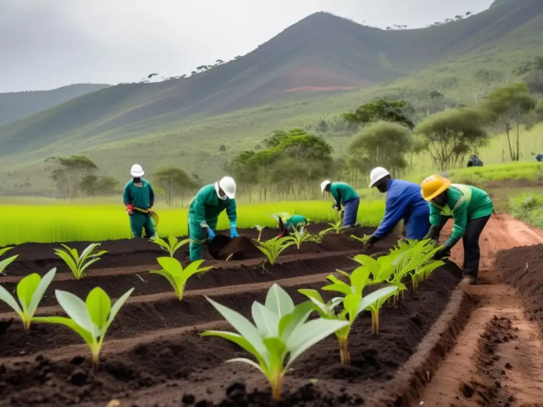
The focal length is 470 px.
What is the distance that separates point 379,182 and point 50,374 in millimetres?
5024

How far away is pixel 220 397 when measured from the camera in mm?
1594

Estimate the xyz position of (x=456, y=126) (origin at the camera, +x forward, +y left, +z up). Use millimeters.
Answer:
(17953, -7100, 2944)

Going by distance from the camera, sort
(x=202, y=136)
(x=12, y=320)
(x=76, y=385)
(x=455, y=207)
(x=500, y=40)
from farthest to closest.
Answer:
(x=500, y=40) > (x=202, y=136) > (x=455, y=207) > (x=12, y=320) > (x=76, y=385)

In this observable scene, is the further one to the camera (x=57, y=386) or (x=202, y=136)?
(x=202, y=136)

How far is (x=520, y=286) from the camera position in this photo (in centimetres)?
516

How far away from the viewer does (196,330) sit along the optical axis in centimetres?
258

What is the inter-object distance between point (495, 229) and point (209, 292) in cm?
843

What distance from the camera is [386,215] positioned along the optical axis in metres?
5.93

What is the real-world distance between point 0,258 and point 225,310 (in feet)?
20.1

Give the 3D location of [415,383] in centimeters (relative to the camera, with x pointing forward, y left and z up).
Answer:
(199, -61, -77)

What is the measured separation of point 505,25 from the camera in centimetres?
5081

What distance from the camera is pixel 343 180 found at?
1752cm

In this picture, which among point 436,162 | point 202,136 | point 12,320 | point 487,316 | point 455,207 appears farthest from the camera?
point 202,136

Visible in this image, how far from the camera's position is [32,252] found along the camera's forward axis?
289 inches

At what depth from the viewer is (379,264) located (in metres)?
2.90

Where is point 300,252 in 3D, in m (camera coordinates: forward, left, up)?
(6.95, -0.43, -0.73)

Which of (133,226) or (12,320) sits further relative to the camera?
(133,226)

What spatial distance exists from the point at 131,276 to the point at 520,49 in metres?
43.2

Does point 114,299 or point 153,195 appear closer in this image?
point 114,299

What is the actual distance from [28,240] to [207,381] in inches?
285

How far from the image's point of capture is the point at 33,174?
2139cm

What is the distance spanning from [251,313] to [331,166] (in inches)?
580
